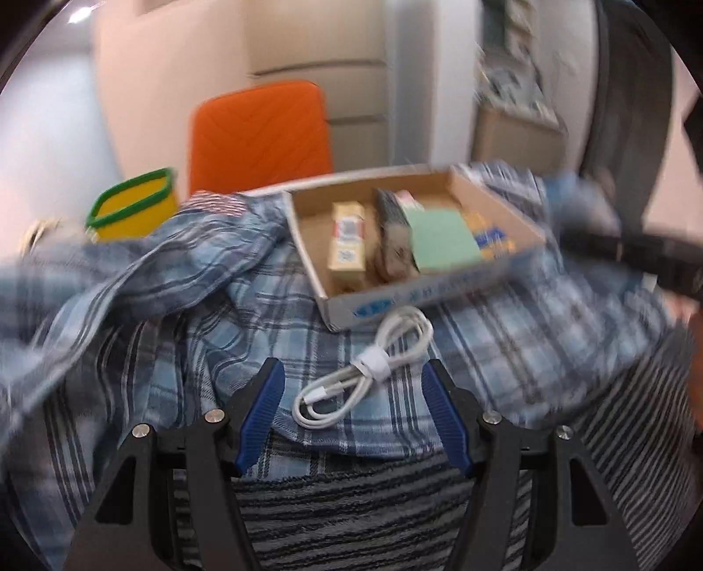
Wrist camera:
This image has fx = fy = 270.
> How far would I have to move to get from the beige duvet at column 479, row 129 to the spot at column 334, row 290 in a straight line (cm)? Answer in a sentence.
I can't answer that: there isn't a beige duvet in the photo.
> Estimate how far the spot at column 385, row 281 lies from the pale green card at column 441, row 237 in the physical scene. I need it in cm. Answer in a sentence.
A straight line from the pale green card at column 441, row 237 to the spot at column 385, row 281 would be 7.2 cm long.
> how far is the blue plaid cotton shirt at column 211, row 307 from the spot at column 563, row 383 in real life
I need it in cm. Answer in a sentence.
The spot at column 563, row 383 and the blue plaid cotton shirt at column 211, row 307 are 29.5 cm apart.
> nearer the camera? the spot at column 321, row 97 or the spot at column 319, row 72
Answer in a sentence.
Measured from the camera, the closer of the spot at column 321, row 97 and the spot at column 319, row 72 is the spot at column 321, row 97.
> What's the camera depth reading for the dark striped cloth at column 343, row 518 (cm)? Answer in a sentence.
In camera coordinates, the dark striped cloth at column 343, row 518 has a depth of 9.0 cm.
